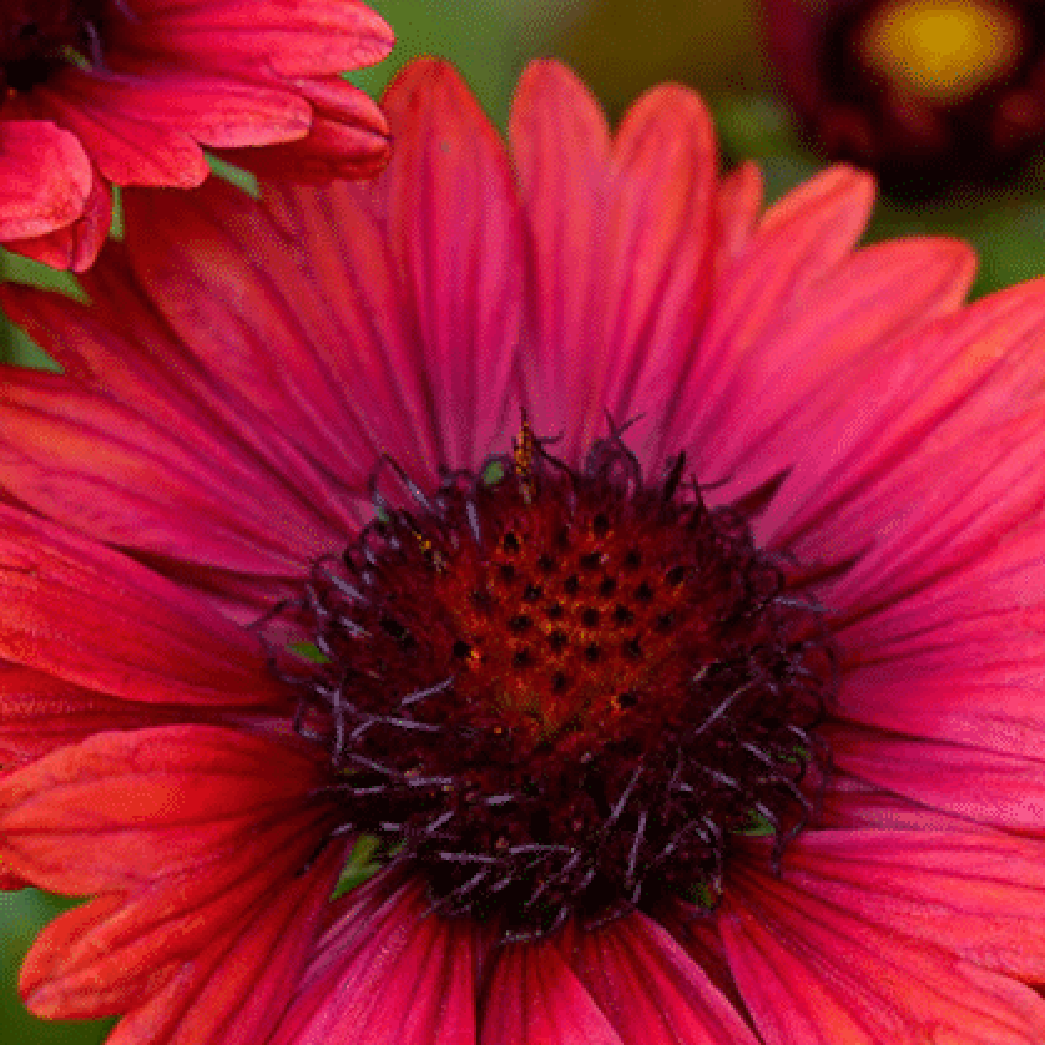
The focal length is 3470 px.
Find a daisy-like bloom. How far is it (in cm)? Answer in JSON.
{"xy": [562, 704], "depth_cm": 19.8}
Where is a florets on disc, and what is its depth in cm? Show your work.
Pixel: (562, 687)
Endpoints: (313, 652), (811, 722)
Size in the image = sqrt((811 - 313)^2 + (722 - 652)^2) = 503 px
Actual size ≈ 2.9 cm
Depth = focal length * actual size / size in the image = 3470 * 2.9 / 503 = 20.0 cm
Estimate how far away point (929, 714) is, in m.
0.194
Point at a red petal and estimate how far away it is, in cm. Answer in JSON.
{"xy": [158, 809], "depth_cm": 17.6}
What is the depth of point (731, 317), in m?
0.209
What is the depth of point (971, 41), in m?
0.267
